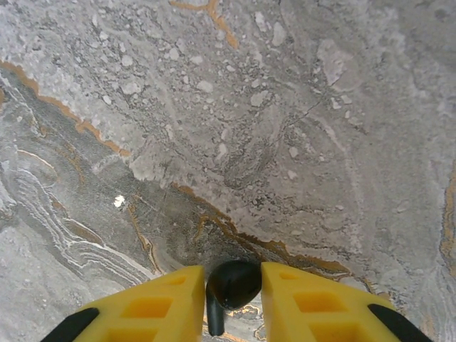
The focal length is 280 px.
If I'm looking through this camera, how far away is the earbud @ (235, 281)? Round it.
It's 8 centimetres away.
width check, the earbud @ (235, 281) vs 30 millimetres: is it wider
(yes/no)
no
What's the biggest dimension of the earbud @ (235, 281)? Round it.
It comes to about 2 centimetres.
